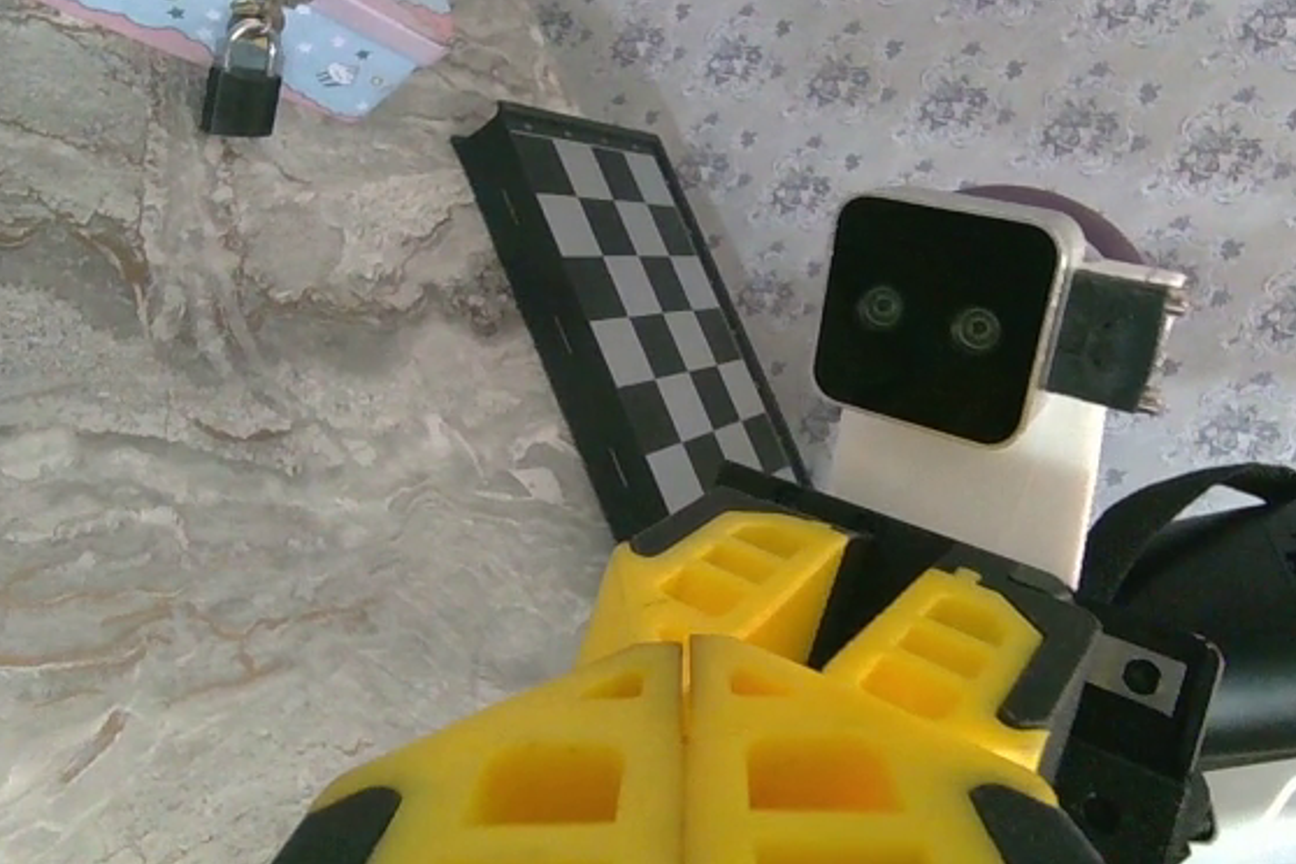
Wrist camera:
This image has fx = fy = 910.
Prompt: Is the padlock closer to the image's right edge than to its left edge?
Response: no

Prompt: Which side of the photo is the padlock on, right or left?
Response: left

